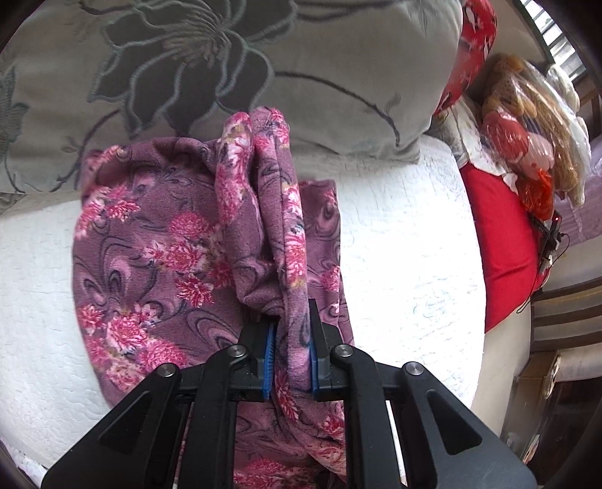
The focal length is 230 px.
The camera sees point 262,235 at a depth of 9.1 cm.
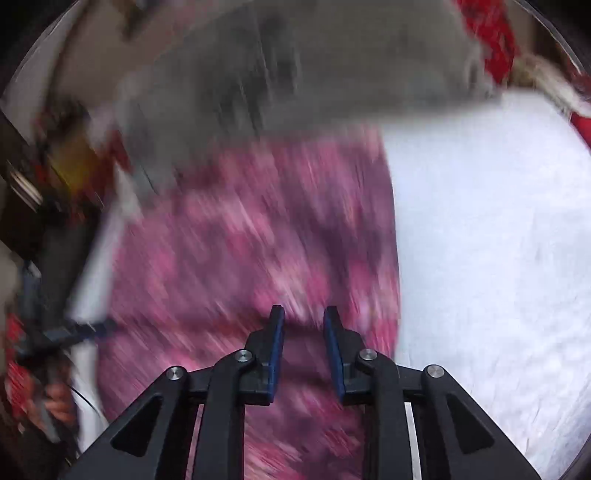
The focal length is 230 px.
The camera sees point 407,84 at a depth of 18.3 cm.
